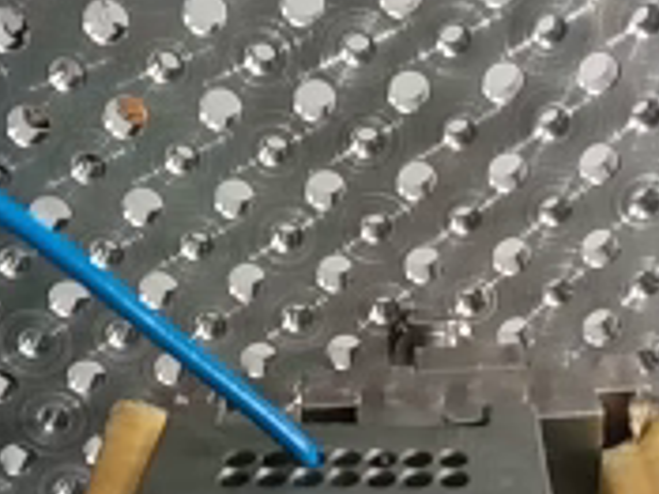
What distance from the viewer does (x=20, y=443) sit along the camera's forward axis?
0.894 ft

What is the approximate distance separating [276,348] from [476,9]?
8.9 cm

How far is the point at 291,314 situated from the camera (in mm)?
260

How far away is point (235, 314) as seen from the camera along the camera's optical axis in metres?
0.26

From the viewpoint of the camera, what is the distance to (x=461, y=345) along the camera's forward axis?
264 millimetres

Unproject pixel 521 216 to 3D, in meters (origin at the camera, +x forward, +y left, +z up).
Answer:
(0.252, -0.043, 0.007)

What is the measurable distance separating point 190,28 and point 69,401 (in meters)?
0.09

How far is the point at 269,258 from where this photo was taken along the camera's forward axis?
25.5cm

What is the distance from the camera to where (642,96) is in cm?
24.2

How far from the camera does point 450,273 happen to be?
0.843 ft

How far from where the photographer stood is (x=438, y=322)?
261mm

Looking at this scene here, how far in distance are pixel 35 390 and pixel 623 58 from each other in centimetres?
15.2

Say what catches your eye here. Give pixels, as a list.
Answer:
- dark connector (348,484)

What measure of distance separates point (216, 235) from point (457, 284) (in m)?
0.06

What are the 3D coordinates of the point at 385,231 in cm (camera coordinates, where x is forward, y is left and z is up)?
(25.3, -1.3, 0.3)
